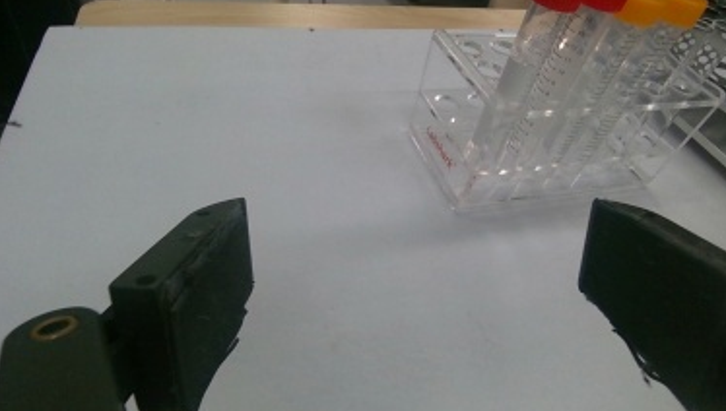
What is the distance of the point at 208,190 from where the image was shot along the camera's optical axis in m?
0.23

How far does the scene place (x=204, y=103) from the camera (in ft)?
0.93

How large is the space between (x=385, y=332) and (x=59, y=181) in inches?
7.34

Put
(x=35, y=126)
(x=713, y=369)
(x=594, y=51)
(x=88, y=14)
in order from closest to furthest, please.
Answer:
(x=713, y=369), (x=594, y=51), (x=35, y=126), (x=88, y=14)

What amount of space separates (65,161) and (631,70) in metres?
0.30

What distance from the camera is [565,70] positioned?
199mm

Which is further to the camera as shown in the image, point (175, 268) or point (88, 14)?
point (88, 14)

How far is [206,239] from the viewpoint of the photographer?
3.09 inches

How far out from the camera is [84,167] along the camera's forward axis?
0.757ft

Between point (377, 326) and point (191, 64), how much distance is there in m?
0.24

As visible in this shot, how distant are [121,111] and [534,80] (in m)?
0.24

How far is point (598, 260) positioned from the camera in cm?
9.4

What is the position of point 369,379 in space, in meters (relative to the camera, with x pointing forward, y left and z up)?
(0.172, -0.003, -0.072)

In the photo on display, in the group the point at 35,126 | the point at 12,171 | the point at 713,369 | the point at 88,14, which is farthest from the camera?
the point at 88,14

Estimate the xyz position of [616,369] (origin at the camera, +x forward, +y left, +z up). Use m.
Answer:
(0.189, -0.117, -0.076)

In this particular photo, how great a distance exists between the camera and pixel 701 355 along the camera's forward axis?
0.07 metres

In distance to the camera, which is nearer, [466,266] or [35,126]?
[466,266]

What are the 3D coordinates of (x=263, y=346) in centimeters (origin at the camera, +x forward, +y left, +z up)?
(17.5, 4.2, -5.9)

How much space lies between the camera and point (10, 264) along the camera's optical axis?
7.31 inches

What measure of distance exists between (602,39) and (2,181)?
0.996 ft

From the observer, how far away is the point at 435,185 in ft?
0.85

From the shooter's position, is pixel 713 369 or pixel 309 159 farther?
pixel 309 159

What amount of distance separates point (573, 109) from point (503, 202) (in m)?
0.07
